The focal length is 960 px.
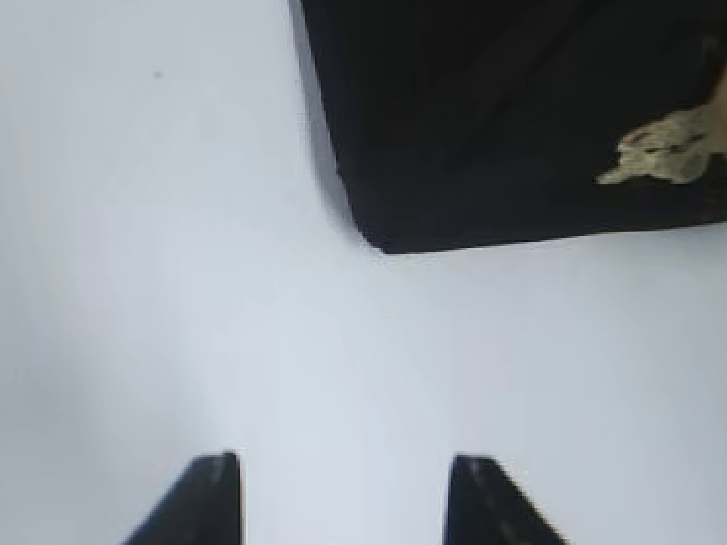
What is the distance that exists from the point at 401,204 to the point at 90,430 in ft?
0.353

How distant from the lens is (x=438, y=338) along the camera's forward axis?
0.955 ft

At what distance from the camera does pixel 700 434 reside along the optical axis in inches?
12.04

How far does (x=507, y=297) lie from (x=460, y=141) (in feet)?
0.199

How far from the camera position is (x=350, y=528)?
0.902ft

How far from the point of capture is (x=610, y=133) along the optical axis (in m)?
0.253

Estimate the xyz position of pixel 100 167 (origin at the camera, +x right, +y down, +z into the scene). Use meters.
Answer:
(-0.076, -0.031, 0.277)

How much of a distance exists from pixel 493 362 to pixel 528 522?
19.6 cm

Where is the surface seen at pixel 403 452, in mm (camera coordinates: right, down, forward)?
(12, 53, 282)

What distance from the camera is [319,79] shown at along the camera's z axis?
0.296 meters

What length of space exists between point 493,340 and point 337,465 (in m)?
0.061

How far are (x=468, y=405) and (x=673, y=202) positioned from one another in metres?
0.086

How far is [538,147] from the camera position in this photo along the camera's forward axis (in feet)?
0.848

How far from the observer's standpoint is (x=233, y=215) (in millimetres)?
283

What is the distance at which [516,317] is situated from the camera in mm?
298

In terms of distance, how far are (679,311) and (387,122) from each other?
116mm

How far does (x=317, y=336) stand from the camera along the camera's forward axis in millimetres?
283

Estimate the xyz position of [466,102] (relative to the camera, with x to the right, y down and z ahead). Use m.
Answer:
(0.027, -0.044, 0.250)
